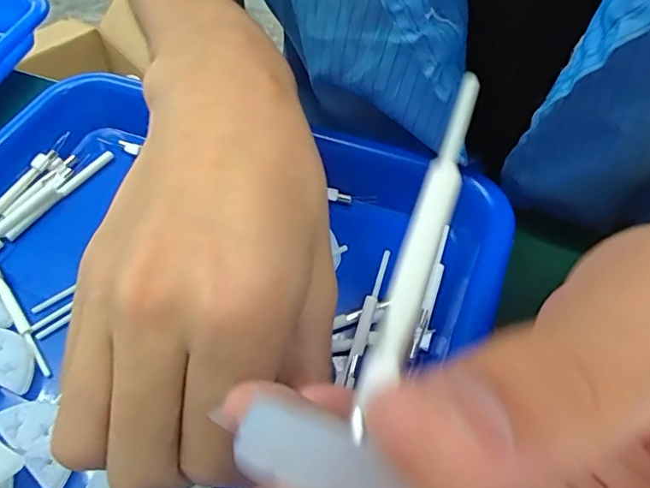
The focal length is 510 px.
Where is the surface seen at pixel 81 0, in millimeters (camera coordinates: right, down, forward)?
(-770, -769, 1580)

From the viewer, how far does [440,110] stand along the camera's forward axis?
0.21m

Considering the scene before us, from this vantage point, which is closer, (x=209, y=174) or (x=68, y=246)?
(x=209, y=174)

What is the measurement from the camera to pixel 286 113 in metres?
0.17

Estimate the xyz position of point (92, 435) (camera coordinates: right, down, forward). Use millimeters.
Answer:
(-64, 53, 138)

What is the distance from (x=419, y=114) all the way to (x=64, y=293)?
17.6 cm

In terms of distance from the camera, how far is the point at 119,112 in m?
0.28

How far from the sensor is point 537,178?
227 millimetres

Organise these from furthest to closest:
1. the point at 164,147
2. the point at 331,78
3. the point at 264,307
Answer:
the point at 331,78 → the point at 164,147 → the point at 264,307

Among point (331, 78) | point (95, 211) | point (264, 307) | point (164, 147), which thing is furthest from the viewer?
point (95, 211)

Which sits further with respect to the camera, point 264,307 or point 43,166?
point 43,166

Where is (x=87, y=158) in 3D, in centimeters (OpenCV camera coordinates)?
(-12.8, -4.6, 27.0)

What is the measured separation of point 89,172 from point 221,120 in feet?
0.46

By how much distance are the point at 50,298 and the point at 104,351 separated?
106 mm

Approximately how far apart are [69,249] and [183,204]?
132 millimetres

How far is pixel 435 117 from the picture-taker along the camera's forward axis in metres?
0.22

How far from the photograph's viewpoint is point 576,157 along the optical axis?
205mm

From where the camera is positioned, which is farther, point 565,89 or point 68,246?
point 68,246

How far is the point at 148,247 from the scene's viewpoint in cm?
13.6

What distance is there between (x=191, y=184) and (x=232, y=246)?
26 mm

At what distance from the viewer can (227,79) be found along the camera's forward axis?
0.17 m

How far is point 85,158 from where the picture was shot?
269mm
